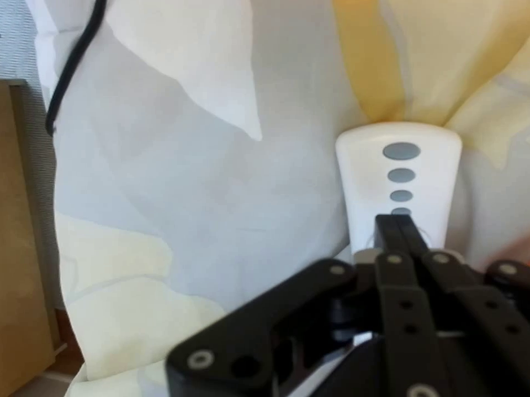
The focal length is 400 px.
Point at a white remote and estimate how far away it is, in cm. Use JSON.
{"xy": [362, 171], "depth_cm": 19.0}
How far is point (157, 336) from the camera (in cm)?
27.2
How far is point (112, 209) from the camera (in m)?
0.246
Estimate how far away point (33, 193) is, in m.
1.143
